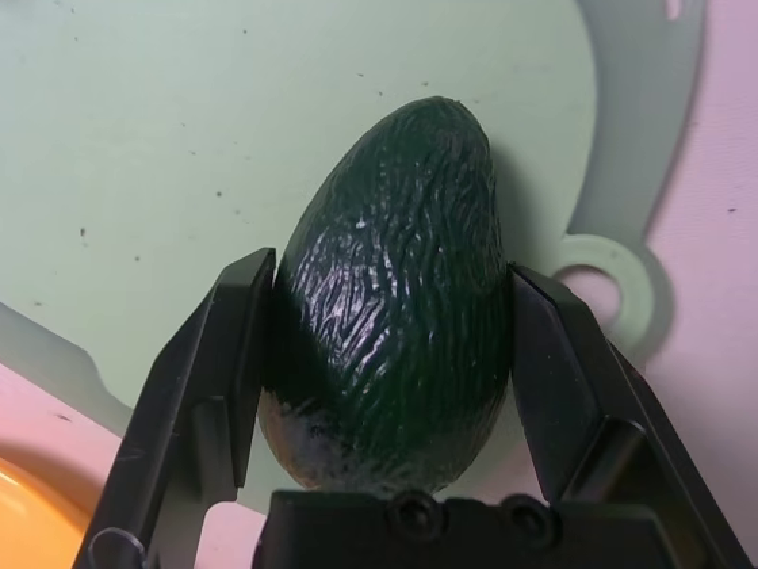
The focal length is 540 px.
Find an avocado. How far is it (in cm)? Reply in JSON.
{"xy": [389, 362], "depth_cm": 9.2}
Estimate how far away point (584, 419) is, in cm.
8.0
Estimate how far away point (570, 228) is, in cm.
13.4
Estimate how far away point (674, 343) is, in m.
0.135
